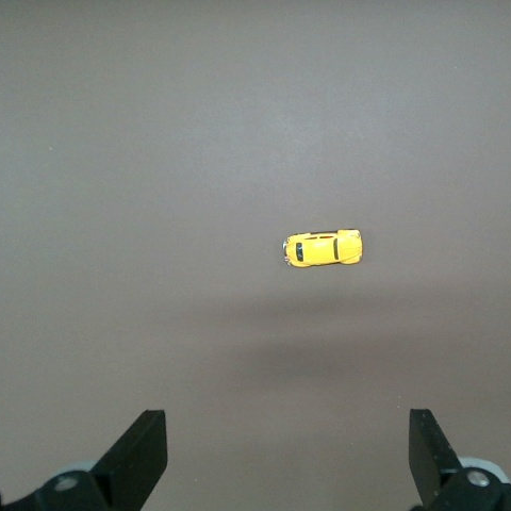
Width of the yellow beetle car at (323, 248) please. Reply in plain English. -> 0.044m
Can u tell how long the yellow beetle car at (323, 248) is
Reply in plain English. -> 0.107m, roughly.
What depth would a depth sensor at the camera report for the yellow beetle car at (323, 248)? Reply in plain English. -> Looks like 0.559m.
